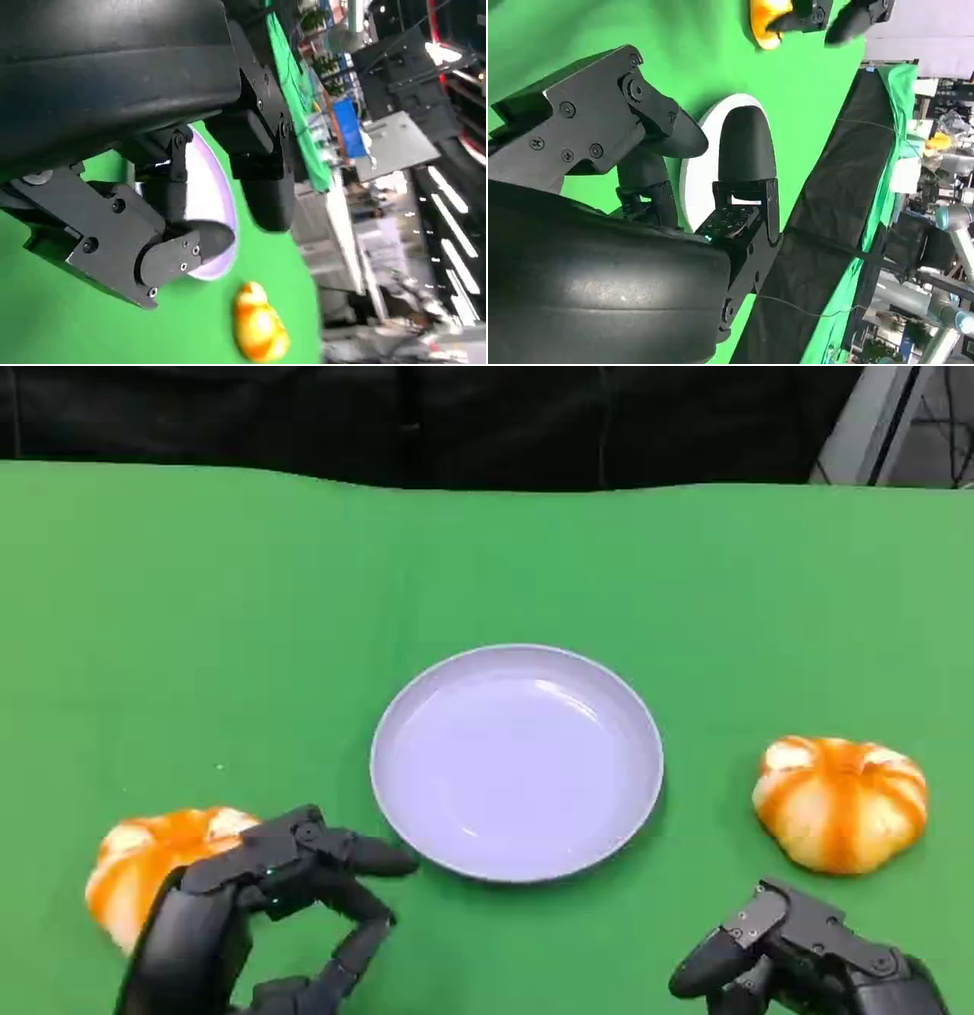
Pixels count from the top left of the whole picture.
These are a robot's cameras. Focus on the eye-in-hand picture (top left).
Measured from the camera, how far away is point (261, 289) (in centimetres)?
42.8

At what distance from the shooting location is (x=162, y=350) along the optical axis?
0.869 ft

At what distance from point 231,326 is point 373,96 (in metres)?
2.371

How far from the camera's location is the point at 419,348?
7.182 feet

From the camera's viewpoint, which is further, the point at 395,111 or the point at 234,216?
the point at 395,111

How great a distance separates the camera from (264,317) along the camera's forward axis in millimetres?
386

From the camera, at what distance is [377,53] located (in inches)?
91.74

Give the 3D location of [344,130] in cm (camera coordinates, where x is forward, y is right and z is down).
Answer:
(114.8, 37.3, -20.5)

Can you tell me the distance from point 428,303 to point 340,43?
1.940 metres

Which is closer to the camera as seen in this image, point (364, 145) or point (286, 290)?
point (286, 290)

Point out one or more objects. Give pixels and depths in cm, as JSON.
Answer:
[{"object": "plate", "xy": [210, 189], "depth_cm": 41.6}]

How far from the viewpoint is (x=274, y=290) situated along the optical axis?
543mm

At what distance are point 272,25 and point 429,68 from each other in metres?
1.741

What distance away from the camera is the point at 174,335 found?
0.930ft

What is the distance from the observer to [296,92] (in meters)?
1.036

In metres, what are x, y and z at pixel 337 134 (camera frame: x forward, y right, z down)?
(1.162, 0.351, -0.187)

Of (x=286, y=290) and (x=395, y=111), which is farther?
(x=395, y=111)

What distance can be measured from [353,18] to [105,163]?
1555 mm
